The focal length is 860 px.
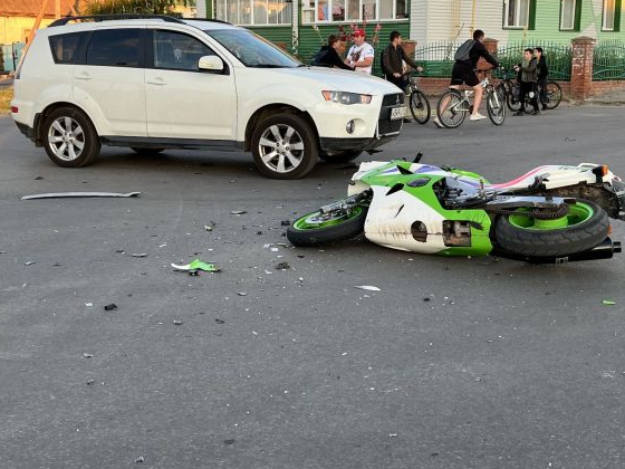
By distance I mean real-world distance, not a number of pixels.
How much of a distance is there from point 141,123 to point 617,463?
8493 millimetres

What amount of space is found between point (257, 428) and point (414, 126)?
14415mm

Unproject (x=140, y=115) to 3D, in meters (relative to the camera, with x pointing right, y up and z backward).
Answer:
(-2.15, 1.48, -10.76)

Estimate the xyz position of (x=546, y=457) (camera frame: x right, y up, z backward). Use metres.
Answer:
(0.91, -0.86, -3.35)

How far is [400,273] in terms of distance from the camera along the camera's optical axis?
6.13 meters

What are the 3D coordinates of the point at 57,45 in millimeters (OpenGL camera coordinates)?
(-3348, 2484, -11314)

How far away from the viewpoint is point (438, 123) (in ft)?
56.3

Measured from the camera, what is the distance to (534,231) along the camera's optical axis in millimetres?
5750

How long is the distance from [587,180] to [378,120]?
435 centimetres

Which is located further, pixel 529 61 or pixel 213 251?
pixel 529 61

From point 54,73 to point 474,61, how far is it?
9116 millimetres

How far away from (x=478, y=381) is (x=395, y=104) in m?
6.84

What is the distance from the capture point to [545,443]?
3.46m

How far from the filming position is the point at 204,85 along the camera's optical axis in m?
10.4

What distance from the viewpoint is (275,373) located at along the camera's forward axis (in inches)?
167

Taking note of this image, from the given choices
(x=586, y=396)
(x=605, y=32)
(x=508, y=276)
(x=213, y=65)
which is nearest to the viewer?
(x=586, y=396)

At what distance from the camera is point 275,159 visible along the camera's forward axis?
10.3 metres

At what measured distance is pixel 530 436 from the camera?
3.53 m

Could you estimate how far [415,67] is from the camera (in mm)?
17961

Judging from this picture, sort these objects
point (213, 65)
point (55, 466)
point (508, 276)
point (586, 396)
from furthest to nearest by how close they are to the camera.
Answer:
point (213, 65) → point (508, 276) → point (586, 396) → point (55, 466)

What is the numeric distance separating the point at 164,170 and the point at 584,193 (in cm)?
640

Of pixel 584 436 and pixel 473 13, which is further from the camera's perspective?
pixel 473 13

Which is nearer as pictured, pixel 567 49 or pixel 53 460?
pixel 53 460
